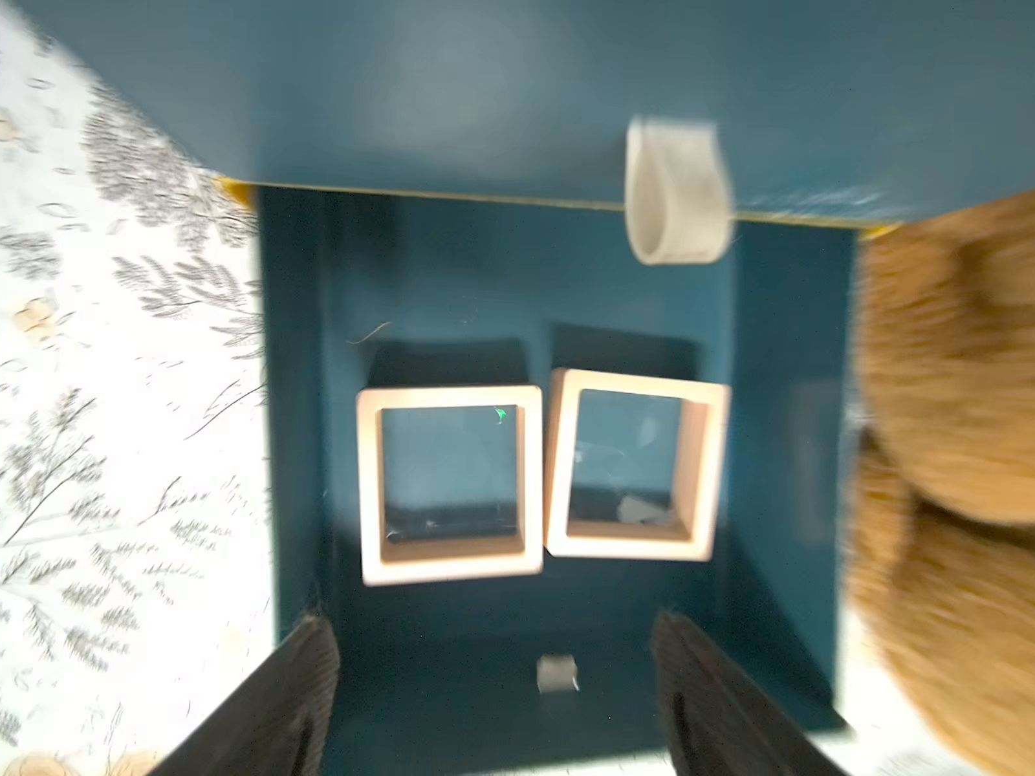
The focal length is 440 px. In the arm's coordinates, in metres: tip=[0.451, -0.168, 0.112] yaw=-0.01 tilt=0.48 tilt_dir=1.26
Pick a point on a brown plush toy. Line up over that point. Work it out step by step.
Brown plush toy: pixel (976, 505)
Spot straight below the gripper: (453, 511)
Gap right in the image: about 0.189 m
Gap up in the image: about 0.009 m
Image right, in the arm's axes = (cos(yaw), sin(yaw)) = (cos(-0.01), sin(-0.01)) = (1.000, -0.010)
Image up, in the arm's axes = (-sin(yaw), cos(yaw)) = (0.010, 1.000)
Move = gap right * image right + gap up * image up = 0.189 * (1.000, -0.010) + 0.009 * (0.010, 1.000) = (0.189, 0.007) m
Target = tip + move = (0.451, -0.168) + (0.189, 0.007) = (0.640, -0.161) m
Length of the move = sqrt(0.189^2 + 0.007^2) = 0.189 m
Already lined up (within 0.02 m)? 0.189 >= 0.02, so no
